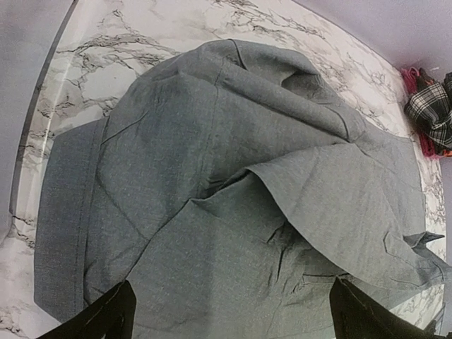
the grey cloth at (236, 187) forward separation from the jaw tips along the approach axis: 11.3 centimetres
the grey cloth at (236, 187) L-R distance from jaws: 0.3 centimetres to the right
